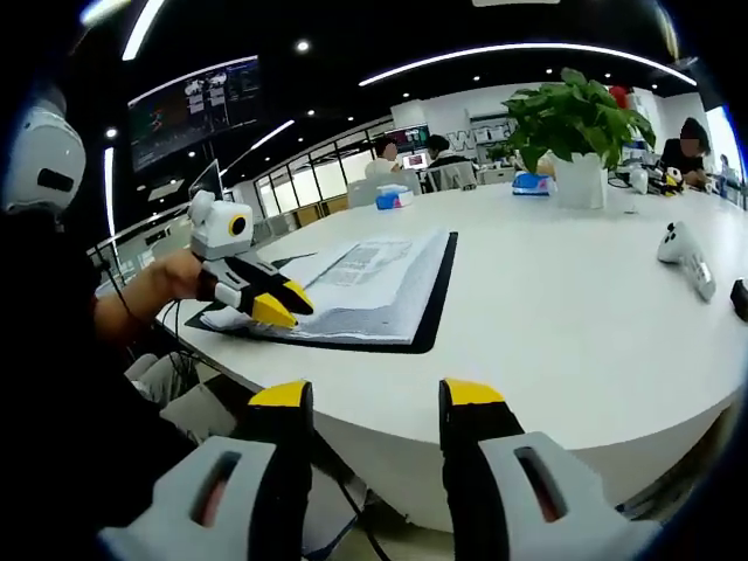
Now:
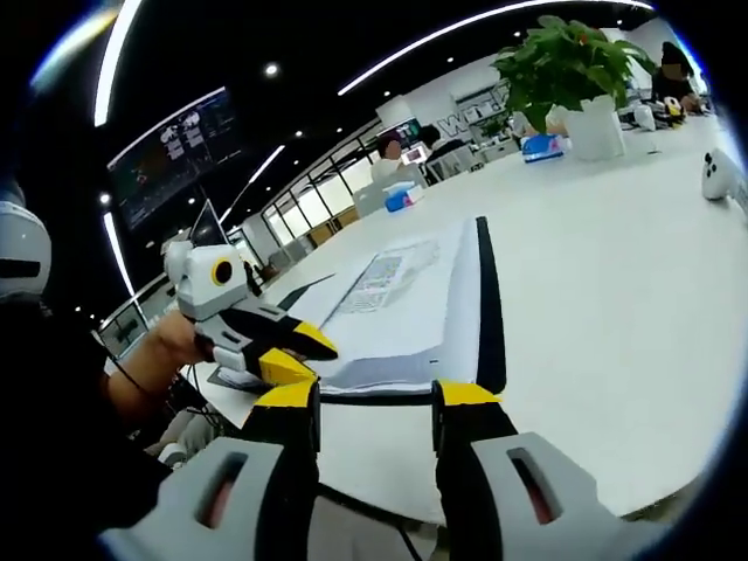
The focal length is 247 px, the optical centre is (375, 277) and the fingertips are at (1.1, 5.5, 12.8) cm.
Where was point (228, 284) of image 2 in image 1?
[239, 236]
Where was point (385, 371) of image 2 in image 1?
[348, 323]
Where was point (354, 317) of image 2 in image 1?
[331, 287]
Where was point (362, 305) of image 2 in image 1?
[339, 280]
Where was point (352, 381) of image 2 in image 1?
[322, 328]
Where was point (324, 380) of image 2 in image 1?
[300, 325]
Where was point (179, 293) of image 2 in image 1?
[195, 234]
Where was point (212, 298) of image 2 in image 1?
[223, 244]
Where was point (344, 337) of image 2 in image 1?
[320, 300]
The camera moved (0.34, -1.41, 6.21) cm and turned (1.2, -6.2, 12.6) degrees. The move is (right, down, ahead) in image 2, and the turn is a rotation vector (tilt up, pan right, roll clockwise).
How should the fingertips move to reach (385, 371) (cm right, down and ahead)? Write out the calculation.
Match in image 1: (348, 323)
Lens distortion: small
With the camera's turn undone = (348, 323) rotated by (-1.2, 6.2, -12.6) degrees = (386, 330)
Disparity in y = 330 − 371 = -41 px
Pixels from centre = 330 − 277 = 53 px
Depth = (focal length × move down − pixels from centre × move ahead) ÷ disparity = (247 × (-1.41) − 53 × 6.21) ÷ (-41) = (-348.27 − 329.13) ÷ (-41) = -677.4 ÷ (-41) = 16.5 cm
Right of the camera ≈ 0.7 cm
Down from the camera ≈ 6.6 cm
Offset = (right, down, depth) − fingertips = (0.7, 6.6, 16.5) − (1.1, 5.5, 12.8) = (-0.4, 1.1, 3.7) cm
If I closed now, would that point be between the fingertips? no
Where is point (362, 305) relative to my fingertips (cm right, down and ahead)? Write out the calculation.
Match in image 1: (339, 280)
Lens distortion: small
With the camera's turn undone = (339, 280) rotated by (-1.2, 6.2, -12.6) degrees = (368, 290)
Disparity in y = 290 − 305 = -15 px
Pixels from centre = 290 − 277 = 13 px
Depth = (focal length × move down − pixels from centre × move ahead) ÷ disparity = (247 × (-1.41) − 13 × 6.21) ÷ (-15) = (-348.27 − 80.73) ÷ (-15) = -429 ÷ (-15) = 28.6 cm
Right of the camera = (x − centre x) × depth ÷ focal length = (362 − 375) × 28.6 ÷ 247 = -1.5 cm
Down from the camera = (y − centre y) × depth ÷ focal length = (305 − 277) × 28.6 ÷ 247 = 3.2 cm
Offset = (right, down, depth) − fingertips = (-1.5, 3.2, 28.6) − (1.1, 5.5, 12.8) = (-2.6, -2.3, 15.8) cm
If I closed now, would that point be between the fingertips? no
